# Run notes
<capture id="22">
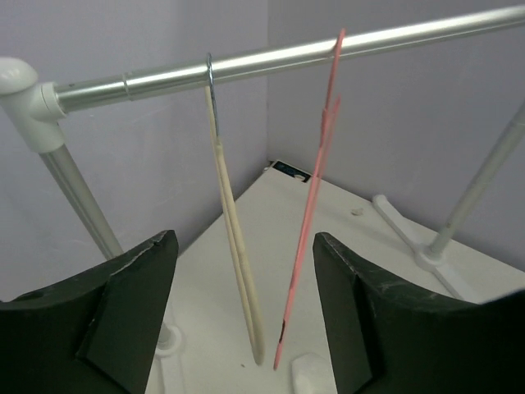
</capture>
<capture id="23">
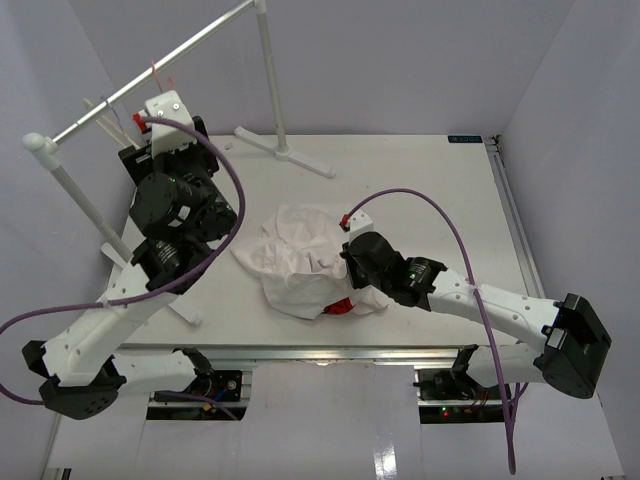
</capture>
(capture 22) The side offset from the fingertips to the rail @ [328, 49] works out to 6cm to the right.
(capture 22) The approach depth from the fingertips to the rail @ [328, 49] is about 17cm.
